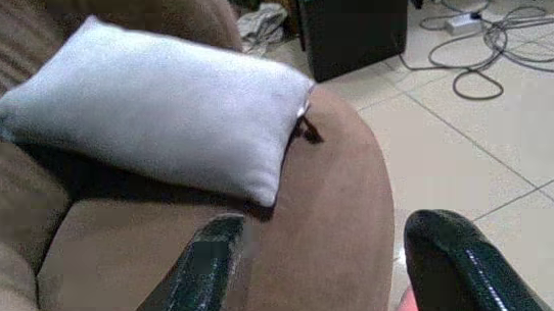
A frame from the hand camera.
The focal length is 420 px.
(1) Judging by the image, which way, down or up, should the fabric at x=323, y=261 go to reach the pillow at x=173, y=110?
Solution: up
(2) What horizontal direction, left or right, takes the pillow at x=173, y=110 to the fabric at x=323, y=261 in this picture?
Solution: right
